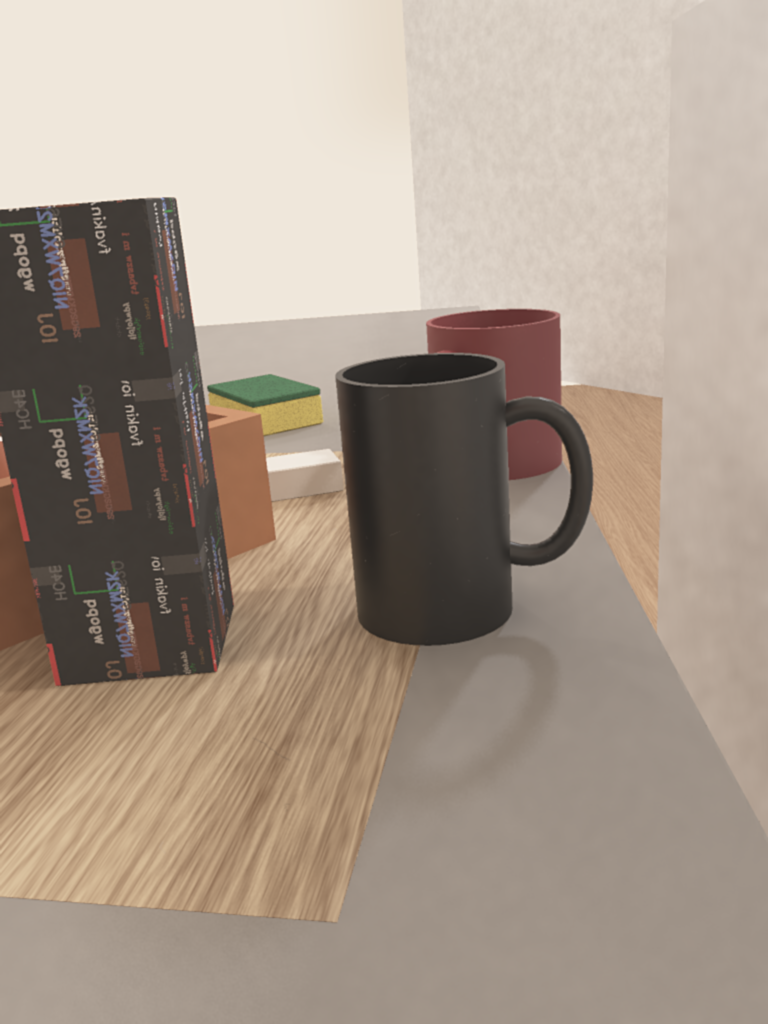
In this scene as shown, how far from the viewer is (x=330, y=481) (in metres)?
0.611

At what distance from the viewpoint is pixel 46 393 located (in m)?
0.349

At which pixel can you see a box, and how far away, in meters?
(304,475), 0.605 meters

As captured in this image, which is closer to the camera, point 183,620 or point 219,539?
point 183,620

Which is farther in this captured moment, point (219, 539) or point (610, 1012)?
point (219, 539)

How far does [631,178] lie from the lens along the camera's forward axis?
4.398 metres

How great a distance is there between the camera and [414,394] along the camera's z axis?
36.3cm

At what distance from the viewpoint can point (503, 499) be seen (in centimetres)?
39.8

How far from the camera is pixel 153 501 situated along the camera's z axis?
1.198 feet

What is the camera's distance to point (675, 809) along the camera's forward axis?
287 mm

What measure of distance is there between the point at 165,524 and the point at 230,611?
0.277 feet

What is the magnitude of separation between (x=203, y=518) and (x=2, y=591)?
10.9 centimetres

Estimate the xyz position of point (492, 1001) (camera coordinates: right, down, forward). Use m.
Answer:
(0.026, 0.119, 0.225)

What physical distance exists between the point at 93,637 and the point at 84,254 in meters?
0.154

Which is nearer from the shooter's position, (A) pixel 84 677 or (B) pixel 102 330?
(B) pixel 102 330

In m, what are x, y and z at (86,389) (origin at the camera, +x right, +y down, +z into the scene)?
(-0.112, -0.046, 0.349)

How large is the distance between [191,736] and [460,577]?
0.416 feet

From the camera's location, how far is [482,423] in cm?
37.6
